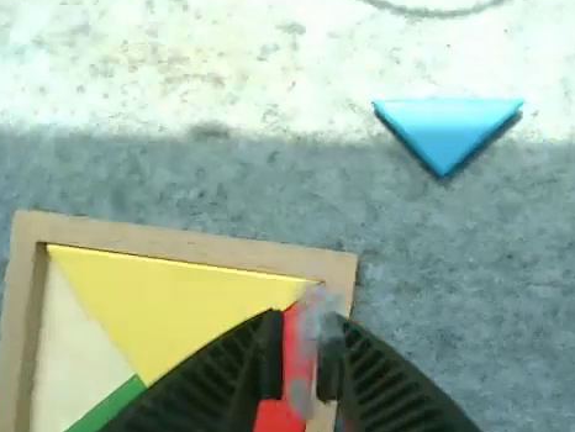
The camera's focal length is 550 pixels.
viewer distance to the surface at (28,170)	210 mm
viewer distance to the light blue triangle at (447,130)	177 mm
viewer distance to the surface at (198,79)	199 mm
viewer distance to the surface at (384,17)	189 mm
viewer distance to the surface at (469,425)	90 mm
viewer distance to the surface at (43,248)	203 mm
